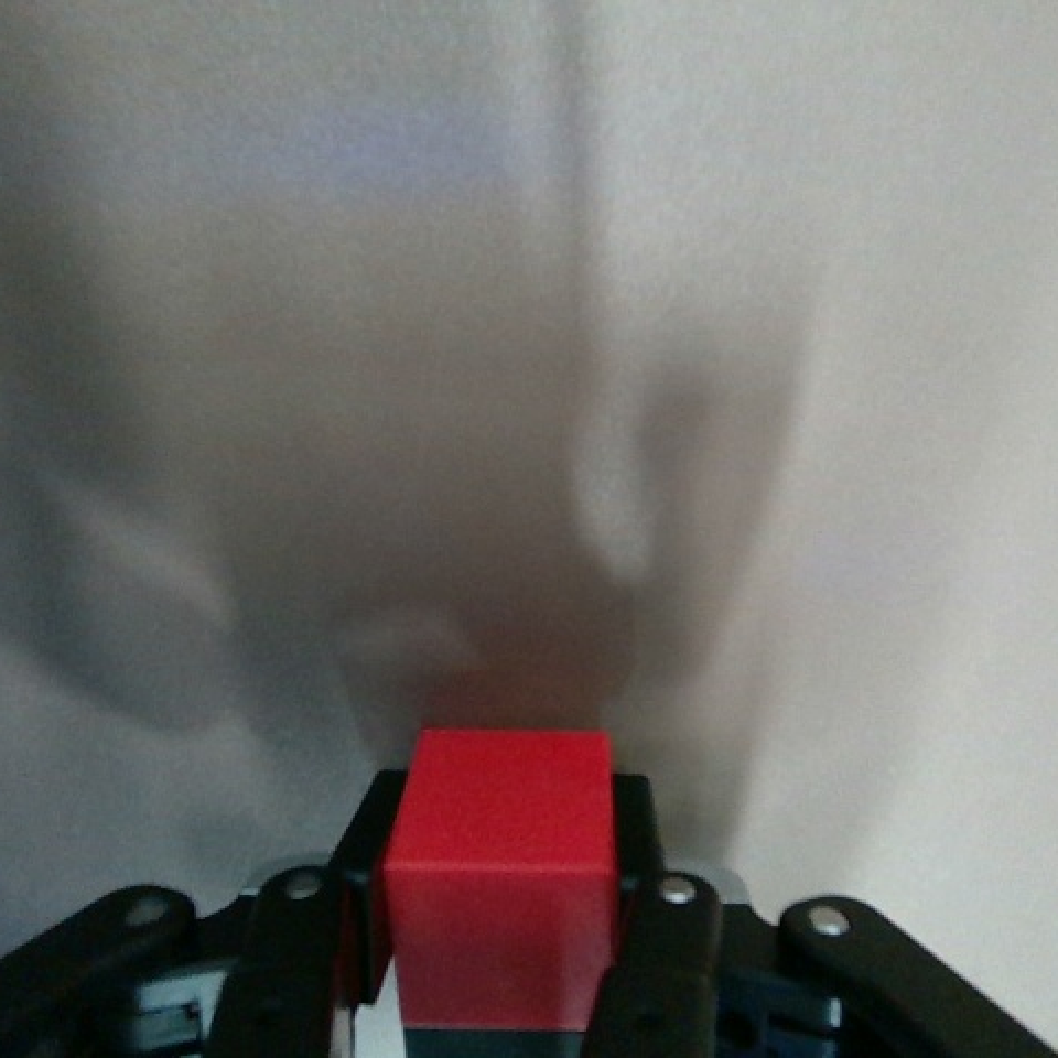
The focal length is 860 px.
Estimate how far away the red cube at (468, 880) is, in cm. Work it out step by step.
Actual size ≈ 3.4 cm
Opposite edges: (384, 880), (616, 880)
Apparent size = 616 - 384 = 232 px
Depth = focal length × actual size / apparent size = 860 × 3.4 / 232 = 12.6 cm
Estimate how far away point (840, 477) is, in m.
0.144
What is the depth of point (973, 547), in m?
0.153
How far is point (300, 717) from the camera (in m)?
0.155
